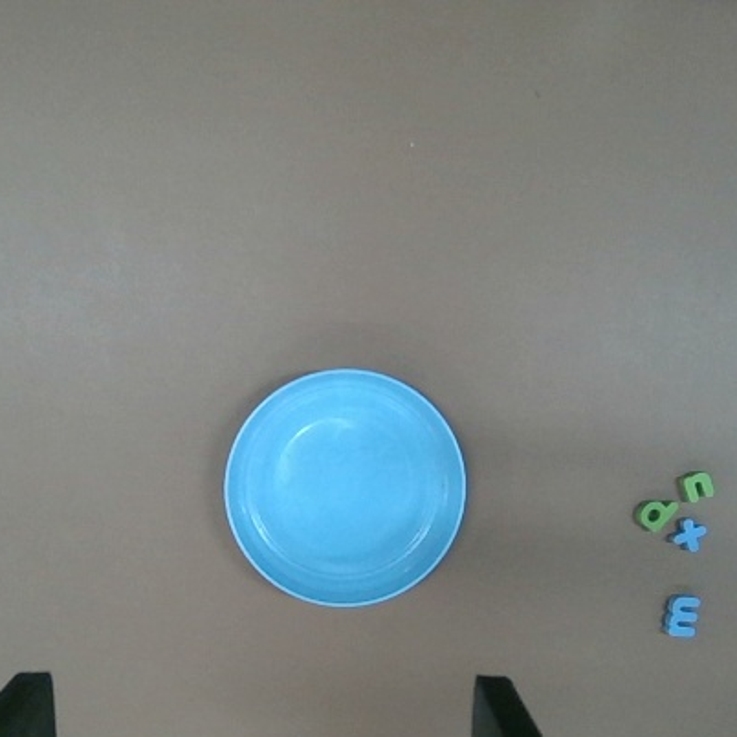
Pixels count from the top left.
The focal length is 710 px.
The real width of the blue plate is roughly 7.8 in.
